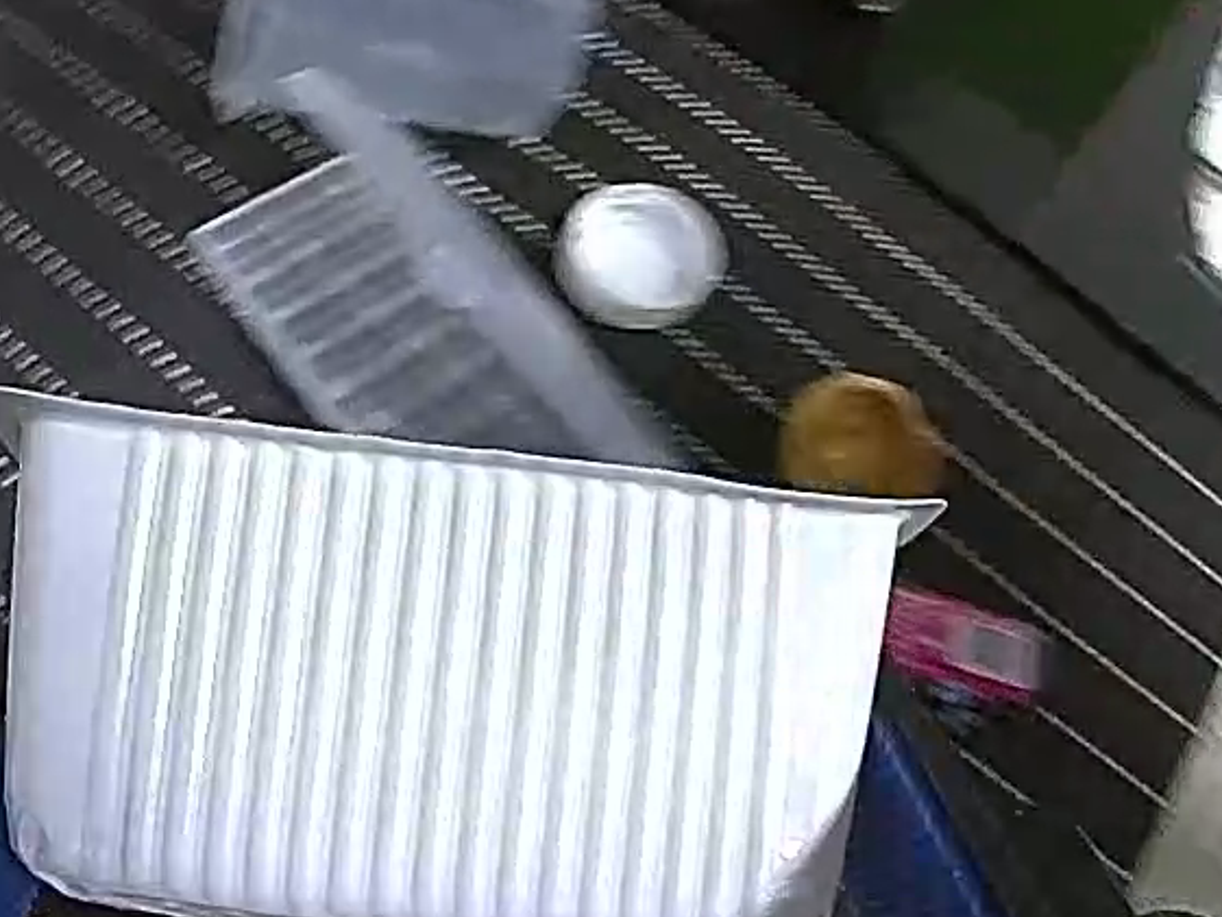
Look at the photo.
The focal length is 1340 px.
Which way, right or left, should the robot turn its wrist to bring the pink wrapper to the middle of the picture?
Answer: right
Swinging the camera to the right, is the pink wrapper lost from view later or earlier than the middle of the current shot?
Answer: later
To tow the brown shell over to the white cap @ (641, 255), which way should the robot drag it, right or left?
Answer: left
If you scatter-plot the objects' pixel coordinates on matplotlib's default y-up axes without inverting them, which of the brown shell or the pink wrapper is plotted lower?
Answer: the brown shell
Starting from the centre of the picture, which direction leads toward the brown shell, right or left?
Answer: right
